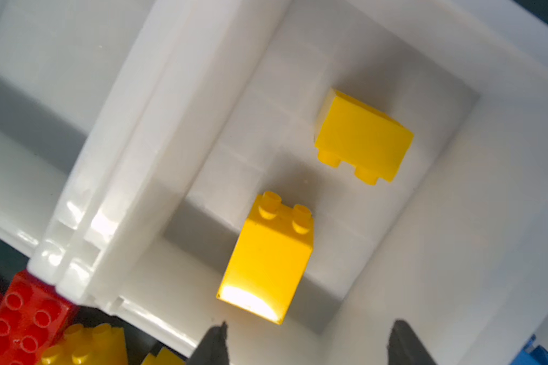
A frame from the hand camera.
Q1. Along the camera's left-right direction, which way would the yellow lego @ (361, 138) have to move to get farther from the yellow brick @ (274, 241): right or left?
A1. right

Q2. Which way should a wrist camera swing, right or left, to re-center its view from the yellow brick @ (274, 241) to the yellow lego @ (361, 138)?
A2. right

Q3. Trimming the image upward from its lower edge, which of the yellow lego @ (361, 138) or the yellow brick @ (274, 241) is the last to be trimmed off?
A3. the yellow lego

